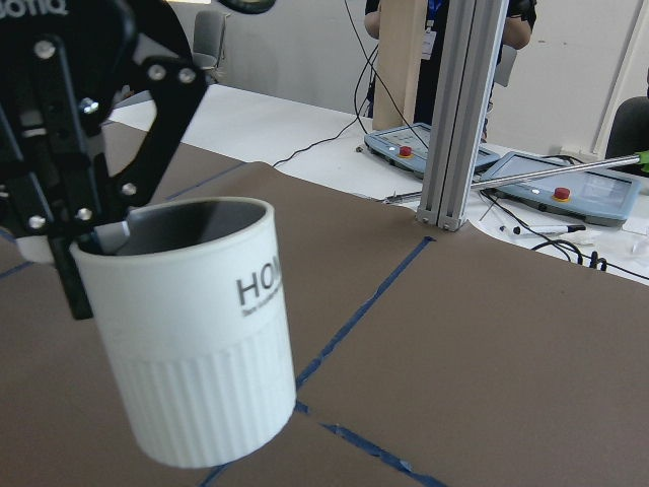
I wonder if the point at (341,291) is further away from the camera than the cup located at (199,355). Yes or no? Yes.
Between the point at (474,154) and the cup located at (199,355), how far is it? 52.6 centimeters.
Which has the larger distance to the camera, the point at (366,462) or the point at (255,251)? The point at (366,462).
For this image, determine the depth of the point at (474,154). 62.4 centimeters.
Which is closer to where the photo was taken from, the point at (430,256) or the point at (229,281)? The point at (229,281).
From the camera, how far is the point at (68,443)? 38.7 centimeters.
